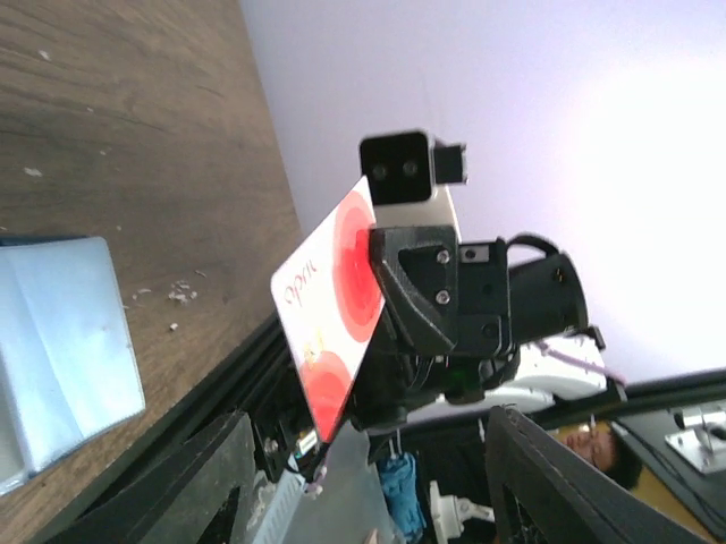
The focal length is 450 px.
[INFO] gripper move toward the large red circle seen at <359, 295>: left 4 mm, up 1 mm and forward 64 mm
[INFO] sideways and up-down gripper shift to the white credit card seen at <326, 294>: left 12 mm and up 14 mm
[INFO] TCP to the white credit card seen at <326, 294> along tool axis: 40 mm
